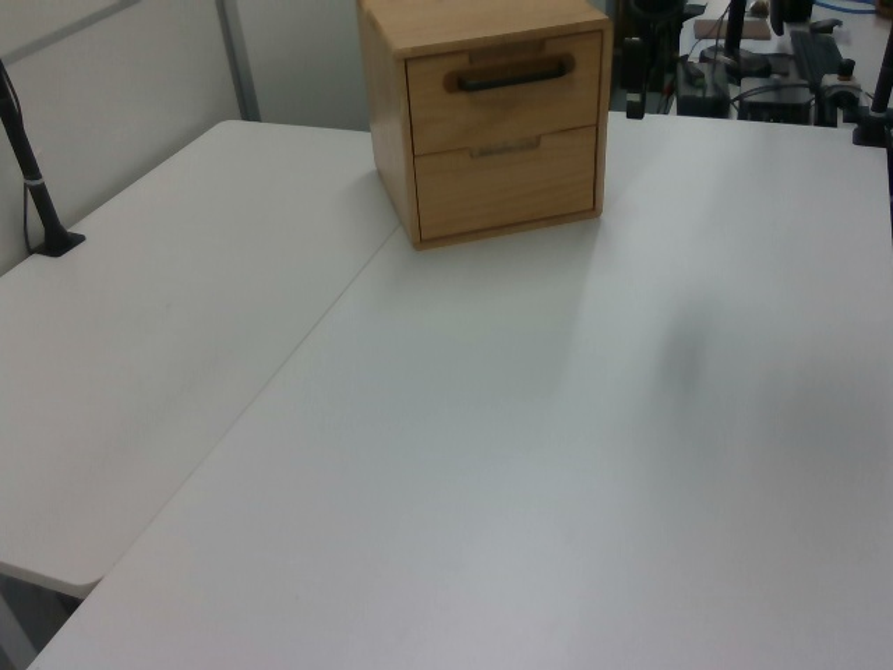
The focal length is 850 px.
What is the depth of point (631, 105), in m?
1.047
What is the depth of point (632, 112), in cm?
105.2
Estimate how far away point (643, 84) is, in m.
1.018
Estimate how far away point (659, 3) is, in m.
0.985
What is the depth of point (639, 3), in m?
0.992
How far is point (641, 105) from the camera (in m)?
1.048
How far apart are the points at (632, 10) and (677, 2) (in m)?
0.051
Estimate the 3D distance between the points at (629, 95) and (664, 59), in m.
0.099
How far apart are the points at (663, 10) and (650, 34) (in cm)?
2.9
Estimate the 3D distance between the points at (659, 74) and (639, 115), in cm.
9.9
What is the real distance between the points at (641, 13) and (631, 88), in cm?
8.5
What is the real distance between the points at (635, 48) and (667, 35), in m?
0.078
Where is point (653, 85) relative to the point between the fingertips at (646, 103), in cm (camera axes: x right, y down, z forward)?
1.5, -3.1, 2.7
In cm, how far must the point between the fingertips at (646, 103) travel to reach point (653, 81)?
4.5
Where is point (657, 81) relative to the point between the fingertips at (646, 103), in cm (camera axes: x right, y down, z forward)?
2.0, -3.5, 2.1
